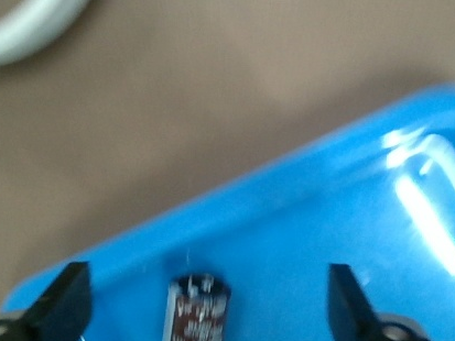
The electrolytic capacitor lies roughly 2 inches from the fingertips.
